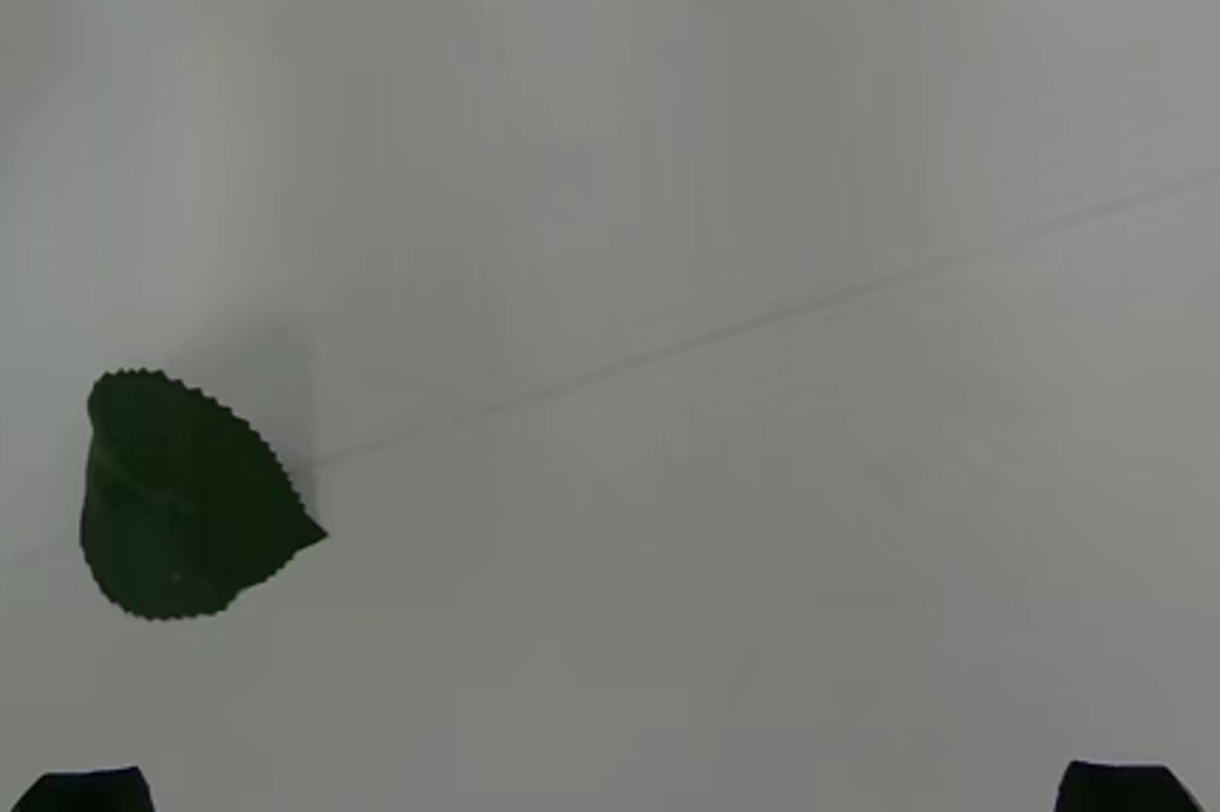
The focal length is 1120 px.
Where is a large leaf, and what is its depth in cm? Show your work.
Position in the image: (174, 496)
Edges: (96, 385), (236, 595)
Size in pixels = √((236 - 96)² + (595 - 385)²) = 252 px
Physical size ≈ 9.4 cm
Depth = focal length · physical size / size in pixels = 1120 · 9.4 / 252 = 41.8 cm
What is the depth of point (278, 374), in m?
0.422
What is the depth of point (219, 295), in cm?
44.7
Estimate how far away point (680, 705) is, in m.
0.332
